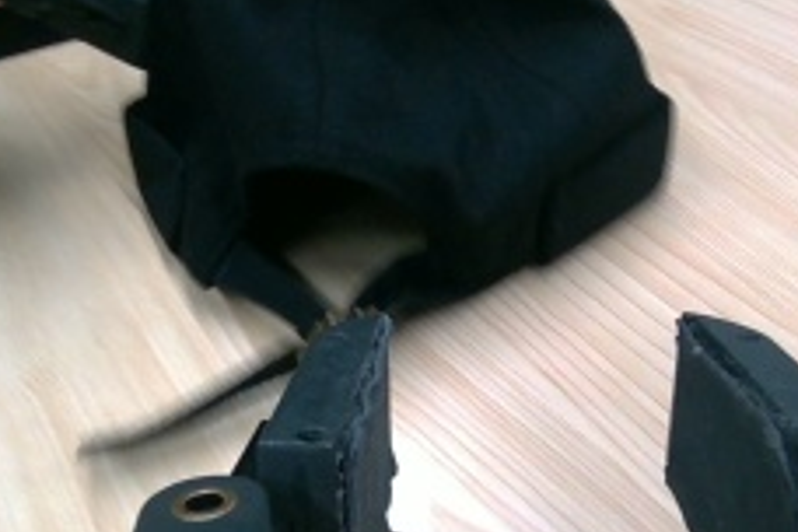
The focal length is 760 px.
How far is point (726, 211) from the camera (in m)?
0.290
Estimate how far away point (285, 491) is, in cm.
7.3
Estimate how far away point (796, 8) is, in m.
0.419
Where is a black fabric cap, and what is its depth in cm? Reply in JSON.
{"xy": [393, 54], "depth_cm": 23.5}
